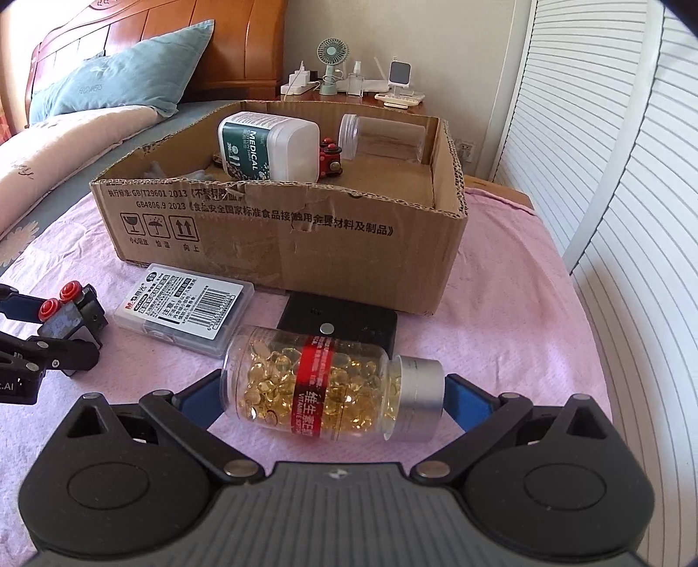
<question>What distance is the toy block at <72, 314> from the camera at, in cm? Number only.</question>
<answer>15.4</answer>
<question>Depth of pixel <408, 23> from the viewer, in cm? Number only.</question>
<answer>83.2</answer>
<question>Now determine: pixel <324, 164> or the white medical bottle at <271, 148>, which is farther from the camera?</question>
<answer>pixel <324, 164></answer>
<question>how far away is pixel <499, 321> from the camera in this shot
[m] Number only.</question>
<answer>0.205</answer>
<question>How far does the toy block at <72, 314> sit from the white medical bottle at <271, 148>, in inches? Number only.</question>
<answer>7.3</answer>
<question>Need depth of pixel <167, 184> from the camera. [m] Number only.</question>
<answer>0.163</answer>
